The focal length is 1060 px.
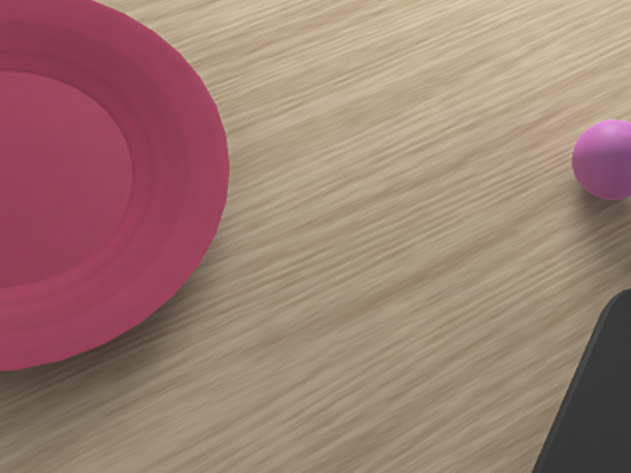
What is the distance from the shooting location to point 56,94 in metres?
0.562

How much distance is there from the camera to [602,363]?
1.716 ft

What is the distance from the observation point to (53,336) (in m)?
0.479

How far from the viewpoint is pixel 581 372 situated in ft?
1.703

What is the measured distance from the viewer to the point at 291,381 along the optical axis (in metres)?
0.503

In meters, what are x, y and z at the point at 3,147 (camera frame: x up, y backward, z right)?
(0.046, -0.540, -0.160)

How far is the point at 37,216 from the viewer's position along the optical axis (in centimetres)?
52.2

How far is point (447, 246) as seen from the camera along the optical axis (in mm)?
556

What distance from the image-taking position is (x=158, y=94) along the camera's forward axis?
1.843ft

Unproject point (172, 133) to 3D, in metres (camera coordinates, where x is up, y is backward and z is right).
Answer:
(0.054, -0.551, -0.074)

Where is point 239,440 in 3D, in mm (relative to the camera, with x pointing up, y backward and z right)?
(-92, -484, -34)

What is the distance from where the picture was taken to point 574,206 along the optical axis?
58.2 centimetres
